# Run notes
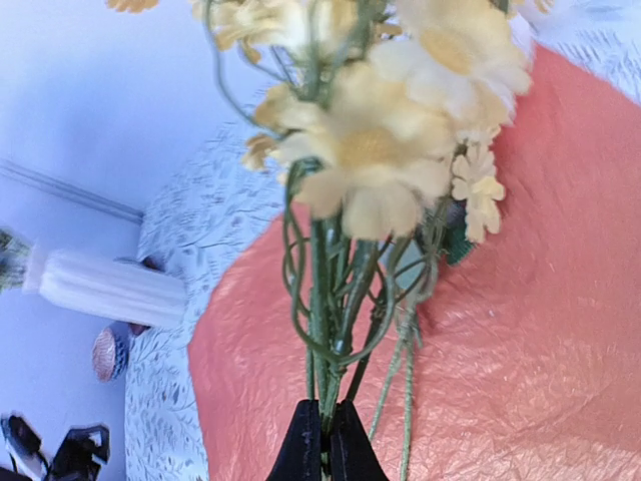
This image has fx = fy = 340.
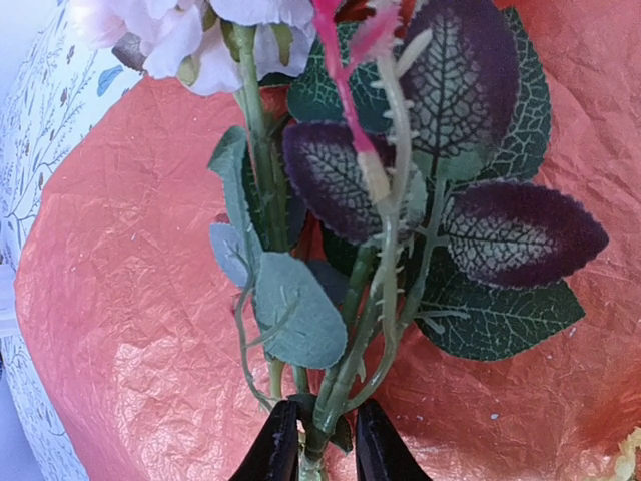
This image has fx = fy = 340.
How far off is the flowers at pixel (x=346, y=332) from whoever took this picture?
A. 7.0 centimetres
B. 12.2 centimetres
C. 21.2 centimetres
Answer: A. 7.0 centimetres
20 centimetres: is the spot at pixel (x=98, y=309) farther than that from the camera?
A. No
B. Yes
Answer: A. No
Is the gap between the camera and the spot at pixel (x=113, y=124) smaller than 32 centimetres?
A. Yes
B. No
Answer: A. Yes
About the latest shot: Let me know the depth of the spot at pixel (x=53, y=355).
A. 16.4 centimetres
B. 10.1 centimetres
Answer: A. 16.4 centimetres
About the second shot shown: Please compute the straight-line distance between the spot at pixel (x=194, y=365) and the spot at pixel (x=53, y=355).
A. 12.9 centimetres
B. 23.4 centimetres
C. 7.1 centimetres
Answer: A. 12.9 centimetres
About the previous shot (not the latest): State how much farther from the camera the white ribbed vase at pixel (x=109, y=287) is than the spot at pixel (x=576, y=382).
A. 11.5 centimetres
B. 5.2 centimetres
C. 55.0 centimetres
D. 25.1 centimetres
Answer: D. 25.1 centimetres
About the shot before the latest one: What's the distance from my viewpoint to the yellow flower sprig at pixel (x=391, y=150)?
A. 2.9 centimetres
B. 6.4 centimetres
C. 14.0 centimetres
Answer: B. 6.4 centimetres
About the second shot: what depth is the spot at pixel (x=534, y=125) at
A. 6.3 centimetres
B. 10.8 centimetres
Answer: A. 6.3 centimetres
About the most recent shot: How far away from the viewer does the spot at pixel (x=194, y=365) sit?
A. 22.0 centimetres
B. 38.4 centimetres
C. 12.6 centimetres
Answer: C. 12.6 centimetres
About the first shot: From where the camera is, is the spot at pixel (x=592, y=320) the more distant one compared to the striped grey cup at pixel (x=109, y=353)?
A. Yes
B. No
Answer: B. No
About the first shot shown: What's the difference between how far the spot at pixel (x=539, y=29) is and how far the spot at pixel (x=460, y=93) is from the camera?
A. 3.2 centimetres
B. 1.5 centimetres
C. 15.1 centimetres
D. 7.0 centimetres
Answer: C. 15.1 centimetres
